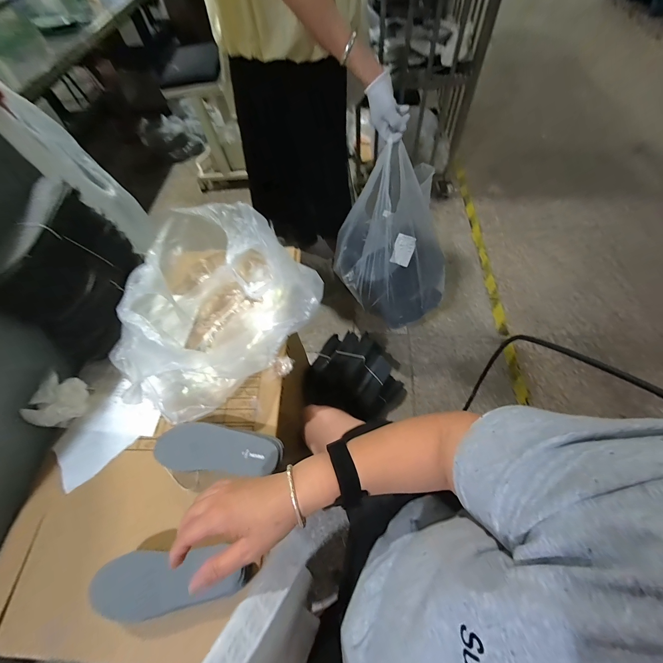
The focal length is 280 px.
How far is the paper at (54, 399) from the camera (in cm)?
53.0
